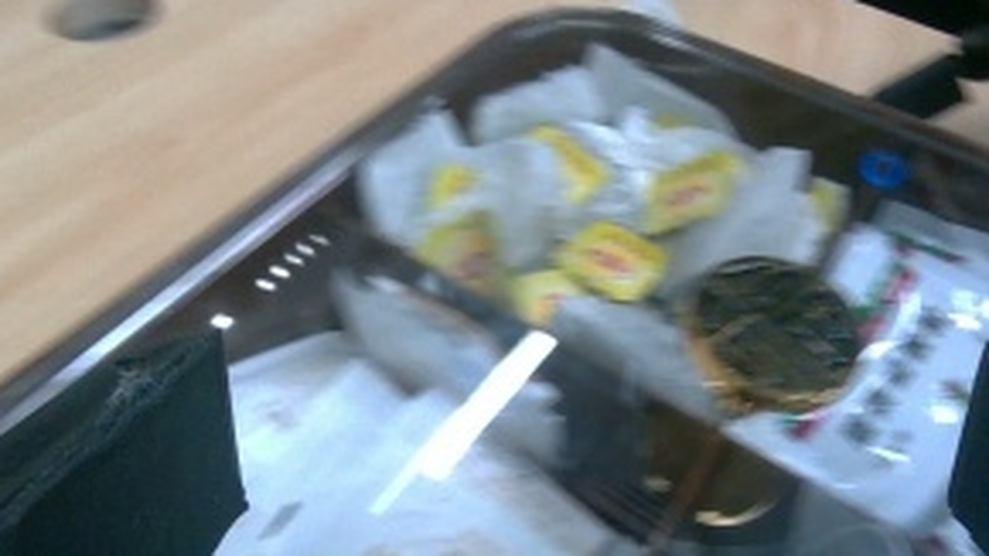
- Would the dark round foil-wrapped disc located at 775,329 make it through a 2 inches-wide passage? Return a boolean.
- True
